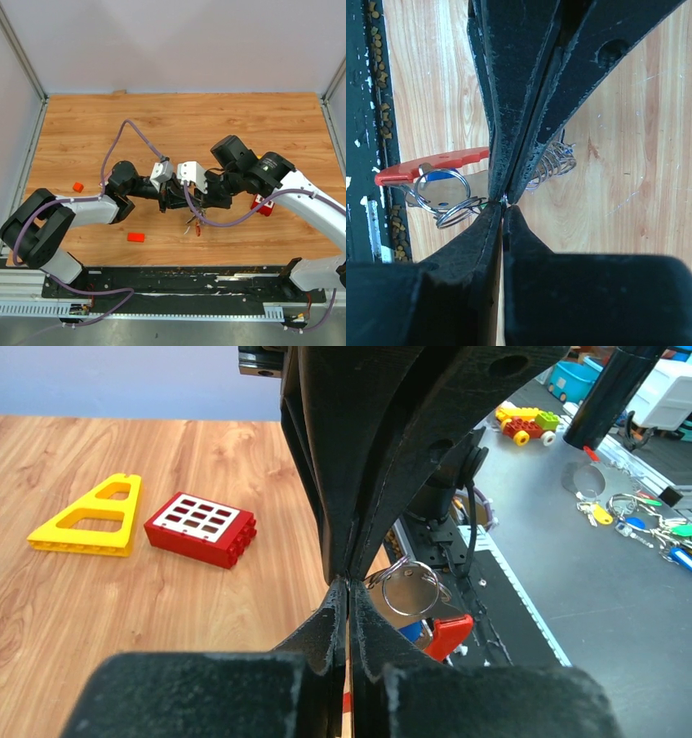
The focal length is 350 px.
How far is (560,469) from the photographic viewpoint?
639 mm

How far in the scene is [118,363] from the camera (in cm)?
55.8

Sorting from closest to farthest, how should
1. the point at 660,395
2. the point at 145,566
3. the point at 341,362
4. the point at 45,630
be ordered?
the point at 341,362, the point at 45,630, the point at 145,566, the point at 660,395

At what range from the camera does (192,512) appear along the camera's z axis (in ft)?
1.283

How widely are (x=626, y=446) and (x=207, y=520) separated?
857 millimetres

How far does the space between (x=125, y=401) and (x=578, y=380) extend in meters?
3.618

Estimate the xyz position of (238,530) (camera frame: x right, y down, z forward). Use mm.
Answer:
(-123, -16, 381)

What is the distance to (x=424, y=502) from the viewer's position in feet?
1.468

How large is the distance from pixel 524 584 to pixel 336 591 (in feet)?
1.208

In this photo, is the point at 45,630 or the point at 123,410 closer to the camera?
the point at 45,630

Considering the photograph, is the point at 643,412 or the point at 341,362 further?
the point at 643,412

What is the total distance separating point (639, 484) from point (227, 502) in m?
0.711

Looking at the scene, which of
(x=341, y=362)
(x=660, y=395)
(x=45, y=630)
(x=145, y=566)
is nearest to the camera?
(x=341, y=362)

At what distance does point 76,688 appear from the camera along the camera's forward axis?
0.920 ft

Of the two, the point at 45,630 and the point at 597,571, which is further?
the point at 597,571

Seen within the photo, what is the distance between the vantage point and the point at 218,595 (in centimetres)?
35.9

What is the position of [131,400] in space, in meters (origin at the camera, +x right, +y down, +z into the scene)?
(-0.380, -0.248, 0.601)

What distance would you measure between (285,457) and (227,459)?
0.086 meters

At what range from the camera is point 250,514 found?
1.314 feet

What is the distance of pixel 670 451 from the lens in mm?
2820

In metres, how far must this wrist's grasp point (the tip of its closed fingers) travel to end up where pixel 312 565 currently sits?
0.260

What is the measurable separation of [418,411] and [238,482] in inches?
17.50

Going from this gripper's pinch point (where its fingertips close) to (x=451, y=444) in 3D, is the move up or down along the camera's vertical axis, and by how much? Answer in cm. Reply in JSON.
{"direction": "up", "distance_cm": 4.6}

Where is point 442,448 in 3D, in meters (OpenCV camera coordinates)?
(0.026, -0.028, 0.102)

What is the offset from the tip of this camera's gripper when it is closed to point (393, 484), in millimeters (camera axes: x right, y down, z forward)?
(14, -36, -39)

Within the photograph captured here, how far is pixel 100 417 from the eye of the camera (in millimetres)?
610

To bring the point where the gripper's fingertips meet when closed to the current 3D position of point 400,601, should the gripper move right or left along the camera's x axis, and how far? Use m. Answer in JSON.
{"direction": "right", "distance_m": 0.022}
